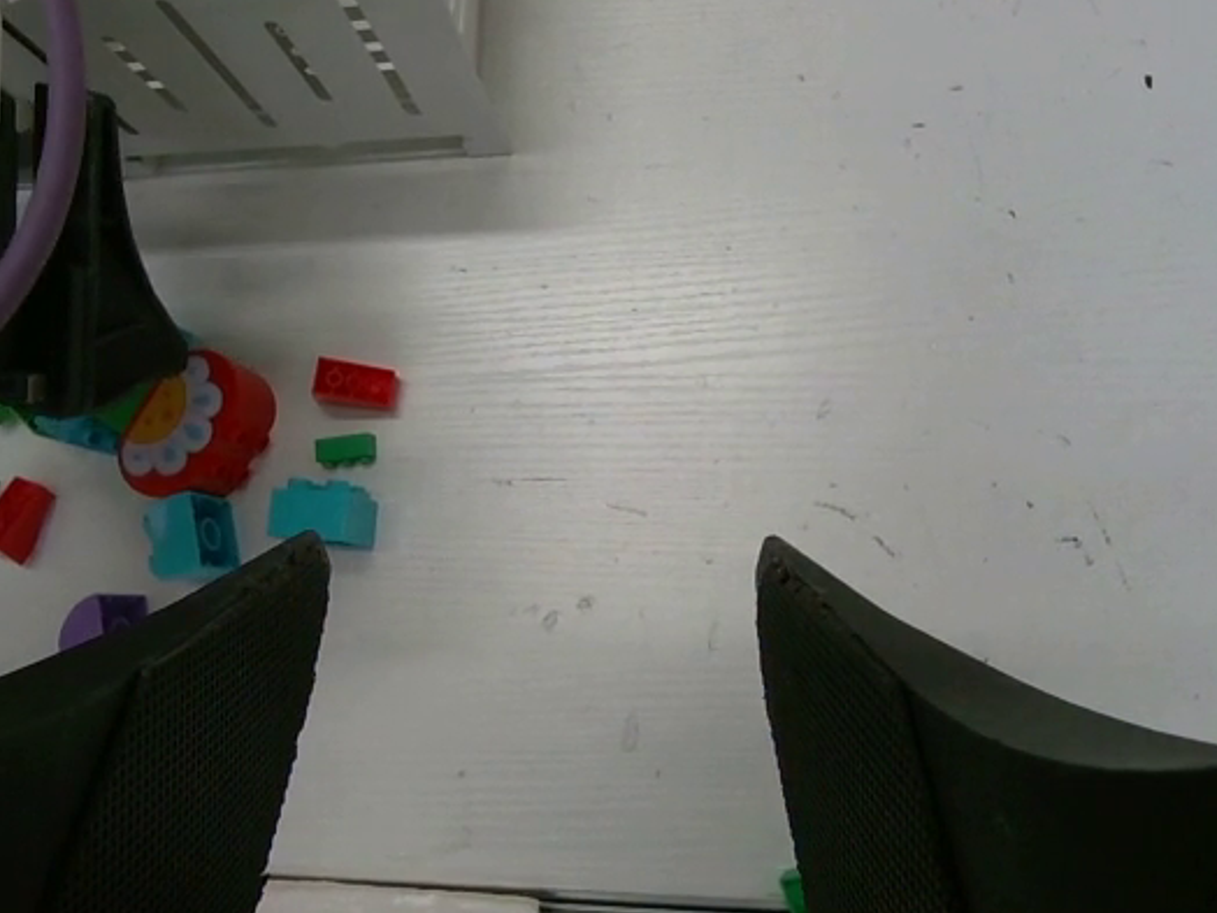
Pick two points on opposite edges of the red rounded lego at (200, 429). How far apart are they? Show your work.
Actual size: about 6.0 cm
Edge pixels: (160, 496), (240, 366)
Apparent size = sqrt((240 - 160)^2 + (496 - 366)^2) = 153 px
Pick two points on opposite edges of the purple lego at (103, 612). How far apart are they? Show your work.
Actual size: about 3.3 cm
Edge pixels: (62, 629), (144, 597)
Apparent size = sqrt((144 - 62)^2 + (629 - 597)^2) = 88 px
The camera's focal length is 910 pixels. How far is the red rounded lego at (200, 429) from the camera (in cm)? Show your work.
Depth = focal length * actual size / apparent size = 910 * 6.0 / 153 = 35.7 cm
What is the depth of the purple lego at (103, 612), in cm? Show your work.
Depth = focal length * actual size / apparent size = 910 * 3.3 / 88 = 34.1 cm
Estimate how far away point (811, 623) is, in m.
0.11
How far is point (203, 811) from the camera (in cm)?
10.1
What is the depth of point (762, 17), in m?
0.39
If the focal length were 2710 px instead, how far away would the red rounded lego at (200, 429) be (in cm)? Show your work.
Depth = focal length * actual size / apparent size = 2710 * 6.0 / 153 = 106.3 cm
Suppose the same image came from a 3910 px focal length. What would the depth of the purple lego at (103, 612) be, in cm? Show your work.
Depth = focal length * actual size / apparent size = 3910 * 3.3 / 88 = 146.6 cm
